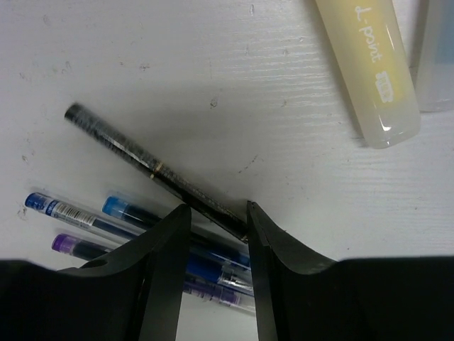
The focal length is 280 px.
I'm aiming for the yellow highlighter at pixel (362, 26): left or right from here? Right for the yellow highlighter at pixel (362, 26).
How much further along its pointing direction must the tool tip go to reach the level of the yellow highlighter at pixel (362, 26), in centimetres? 2.3 centimetres more.
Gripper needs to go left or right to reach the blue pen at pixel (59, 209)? Going by the photo, left.
